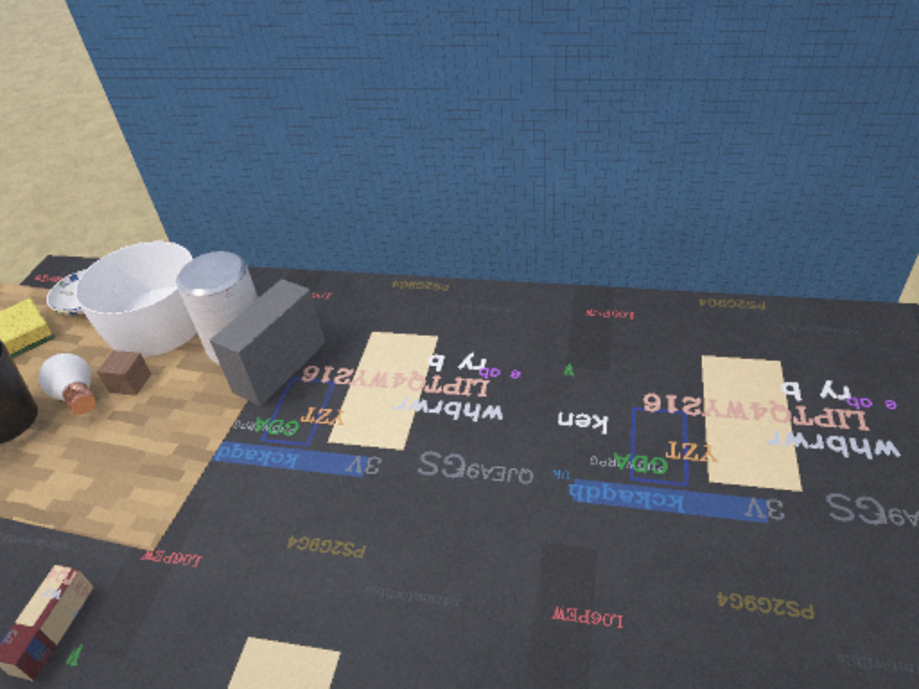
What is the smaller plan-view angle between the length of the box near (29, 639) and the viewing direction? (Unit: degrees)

~18°

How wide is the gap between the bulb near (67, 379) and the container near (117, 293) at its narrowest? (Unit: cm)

~3.6 centimetres

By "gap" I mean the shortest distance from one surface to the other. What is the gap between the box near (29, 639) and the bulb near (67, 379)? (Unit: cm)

~19.0 centimetres

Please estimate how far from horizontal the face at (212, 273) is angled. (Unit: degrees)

~0°

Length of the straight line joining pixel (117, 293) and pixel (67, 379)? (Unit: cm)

~16.4 centimetres

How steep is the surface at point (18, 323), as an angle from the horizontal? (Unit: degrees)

~2°

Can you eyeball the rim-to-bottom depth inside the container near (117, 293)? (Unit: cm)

~6.6 centimetres

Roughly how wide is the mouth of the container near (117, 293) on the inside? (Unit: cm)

~13.0 centimetres

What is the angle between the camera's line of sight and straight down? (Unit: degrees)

~47°

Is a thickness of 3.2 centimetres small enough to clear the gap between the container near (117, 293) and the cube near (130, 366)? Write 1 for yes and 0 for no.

0

